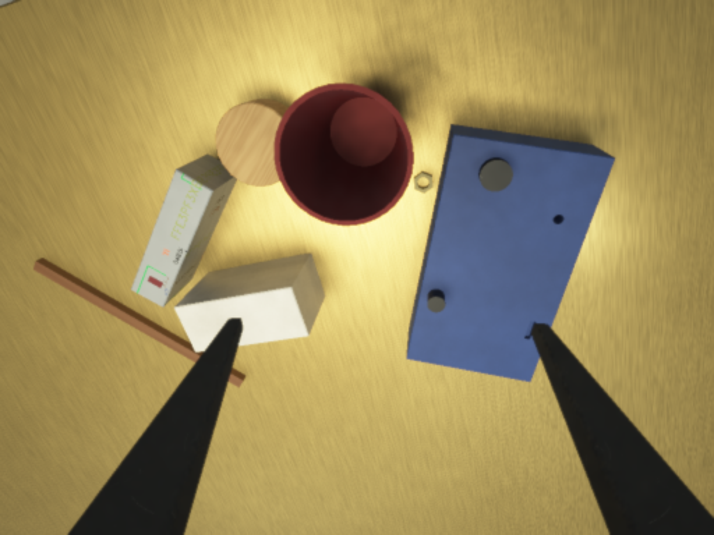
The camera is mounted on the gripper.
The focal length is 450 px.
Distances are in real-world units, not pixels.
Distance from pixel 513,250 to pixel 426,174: 77 millimeters
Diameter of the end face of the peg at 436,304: 12 millimeters
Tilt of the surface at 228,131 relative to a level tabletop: 0 degrees
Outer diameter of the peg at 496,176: 19 millimeters
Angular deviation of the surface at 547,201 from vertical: 90 degrees
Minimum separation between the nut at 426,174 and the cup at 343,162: 20 millimeters
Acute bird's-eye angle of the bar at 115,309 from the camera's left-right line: 32 degrees
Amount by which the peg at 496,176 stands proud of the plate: 7 millimeters
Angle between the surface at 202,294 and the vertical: 0 degrees
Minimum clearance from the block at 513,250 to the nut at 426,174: 4 millimeters
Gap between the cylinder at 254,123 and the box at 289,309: 63 millimeters
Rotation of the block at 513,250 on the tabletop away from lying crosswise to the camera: 83 degrees
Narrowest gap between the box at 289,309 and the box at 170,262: 10 millimeters
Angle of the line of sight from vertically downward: 27 degrees
